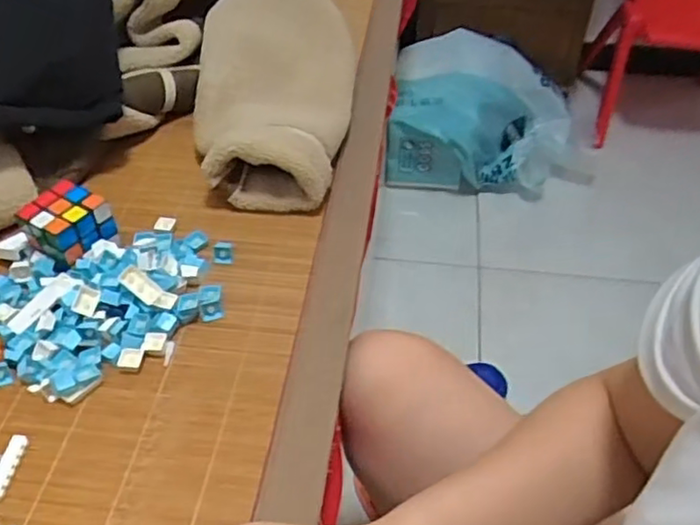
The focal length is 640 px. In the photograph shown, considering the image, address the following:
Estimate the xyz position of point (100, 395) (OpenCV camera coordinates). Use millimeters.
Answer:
(-202, 108, 522)

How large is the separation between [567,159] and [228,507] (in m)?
1.30

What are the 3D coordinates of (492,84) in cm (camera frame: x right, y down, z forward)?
(33.2, -41.4, 150.1)

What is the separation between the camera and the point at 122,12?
794 millimetres

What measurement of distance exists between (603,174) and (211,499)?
1369 mm

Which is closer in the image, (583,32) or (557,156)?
(557,156)

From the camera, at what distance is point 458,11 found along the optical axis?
5.054 feet

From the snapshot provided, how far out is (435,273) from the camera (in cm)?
130.3

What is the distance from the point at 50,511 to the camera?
458 mm

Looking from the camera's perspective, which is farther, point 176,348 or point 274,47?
point 274,47

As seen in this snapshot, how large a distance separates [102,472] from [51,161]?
15.17 inches

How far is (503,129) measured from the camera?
4.903ft

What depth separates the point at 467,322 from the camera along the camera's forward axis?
1270mm

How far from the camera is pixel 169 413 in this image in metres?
0.51

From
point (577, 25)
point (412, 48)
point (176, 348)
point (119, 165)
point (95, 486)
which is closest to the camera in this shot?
point (95, 486)

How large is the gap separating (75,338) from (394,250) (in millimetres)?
874

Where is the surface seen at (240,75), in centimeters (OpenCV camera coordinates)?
(-13.4, -23.0, 78.9)

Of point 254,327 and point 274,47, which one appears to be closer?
point 254,327

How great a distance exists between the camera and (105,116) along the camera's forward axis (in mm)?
688

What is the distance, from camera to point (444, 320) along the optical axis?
4.189ft

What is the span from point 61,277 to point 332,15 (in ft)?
1.78

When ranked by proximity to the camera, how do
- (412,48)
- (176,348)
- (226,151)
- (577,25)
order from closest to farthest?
(176,348) < (226,151) < (412,48) < (577,25)

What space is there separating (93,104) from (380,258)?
744mm
